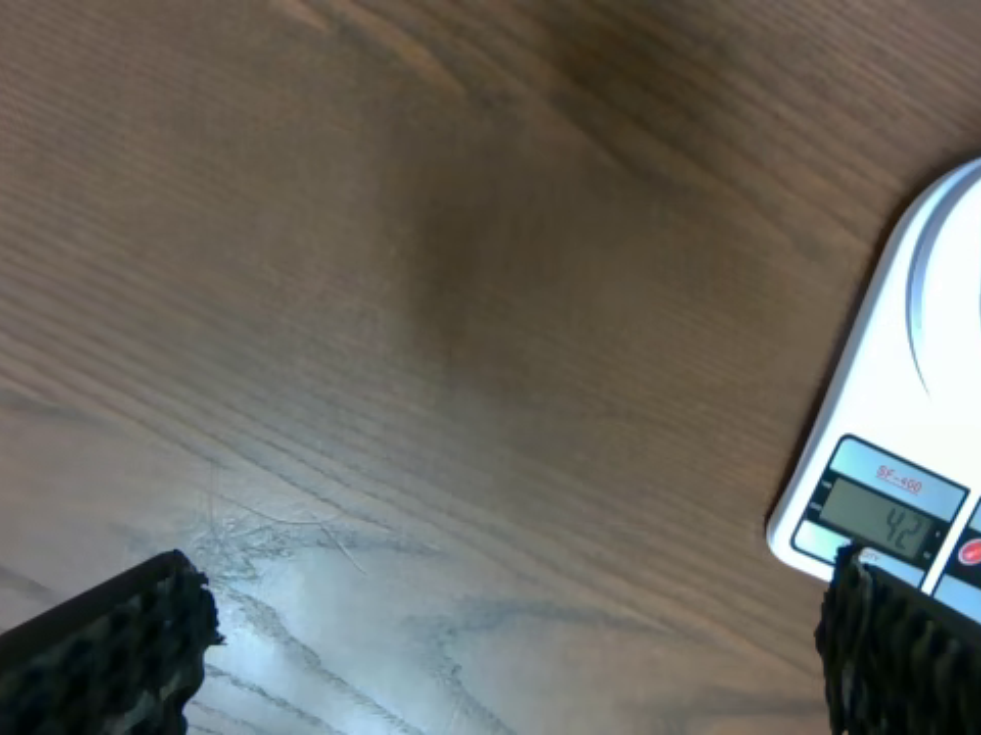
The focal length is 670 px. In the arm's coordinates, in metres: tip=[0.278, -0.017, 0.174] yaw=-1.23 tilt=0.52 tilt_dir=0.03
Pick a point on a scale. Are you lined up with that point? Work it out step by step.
Scale: pixel (955, 476)
Spot straight below the gripper: (443, 467)
Error right in the image ≈ 0.219 m
Error up in the image ≈ -0.004 m
Image right, in the arm's axes = (cos(yaw), sin(yaw)) = (cos(-1.23), sin(-1.23)) = (0.334, -0.942)
Image up, in the arm's axes = (-sin(yaw), cos(yaw)) = (0.942, 0.334)
Move = error right × image right + error up × image up = 0.219 × (0.334, -0.942) + (-0.004) × (0.942, 0.334) = (0.069, -0.208) m
Goal = tip + move = (0.278, -0.017) + (0.069, -0.208) = (0.347, -0.225) m
Distance to move = √(0.069² + (-0.208)²) = 0.219 m
Lined up (within 0.02 m)? 0.219 ≥ 0.02, so no
